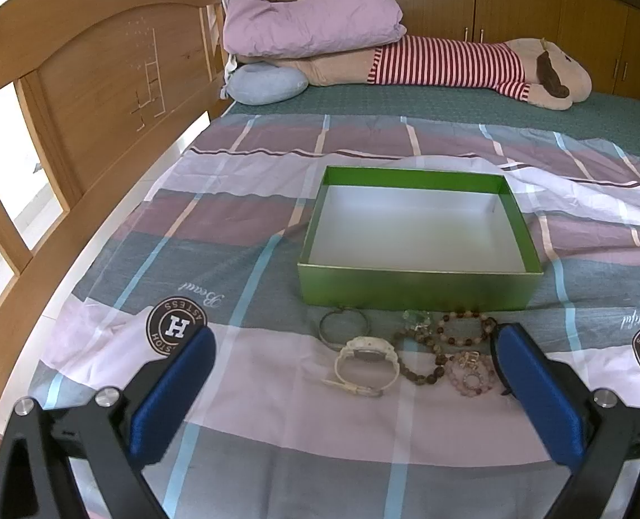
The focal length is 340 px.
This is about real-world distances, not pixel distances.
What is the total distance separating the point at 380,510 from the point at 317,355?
0.598ft

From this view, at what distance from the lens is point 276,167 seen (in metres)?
0.657

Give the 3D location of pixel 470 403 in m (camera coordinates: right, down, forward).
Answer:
(0.149, 0.152, 0.307)

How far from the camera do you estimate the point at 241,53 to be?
86.1cm

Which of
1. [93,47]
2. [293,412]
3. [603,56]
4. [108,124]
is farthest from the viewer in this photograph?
[603,56]

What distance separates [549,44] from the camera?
0.825 m

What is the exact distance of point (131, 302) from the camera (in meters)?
0.440

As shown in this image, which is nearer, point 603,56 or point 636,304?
point 636,304

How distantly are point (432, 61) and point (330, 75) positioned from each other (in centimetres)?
33.8

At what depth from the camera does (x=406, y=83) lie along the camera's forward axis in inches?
38.47

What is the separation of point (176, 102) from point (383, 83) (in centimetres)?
64.5

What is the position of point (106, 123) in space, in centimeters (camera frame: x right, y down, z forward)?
(-39.7, -23.3, 50.3)

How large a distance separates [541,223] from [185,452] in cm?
58.2

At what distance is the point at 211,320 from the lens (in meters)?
0.414

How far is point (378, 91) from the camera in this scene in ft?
3.129

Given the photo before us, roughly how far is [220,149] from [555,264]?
2.319 ft

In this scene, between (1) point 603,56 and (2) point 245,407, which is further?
(1) point 603,56

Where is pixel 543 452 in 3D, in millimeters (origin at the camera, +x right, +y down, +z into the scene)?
(212, 201, 248)

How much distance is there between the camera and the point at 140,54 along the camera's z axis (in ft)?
1.787

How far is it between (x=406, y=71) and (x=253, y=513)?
113.9 centimetres

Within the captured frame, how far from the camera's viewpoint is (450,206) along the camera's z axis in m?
0.511

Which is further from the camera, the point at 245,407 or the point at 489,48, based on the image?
the point at 489,48

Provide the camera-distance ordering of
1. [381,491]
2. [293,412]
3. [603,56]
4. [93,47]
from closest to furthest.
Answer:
1. [381,491]
2. [293,412]
3. [93,47]
4. [603,56]
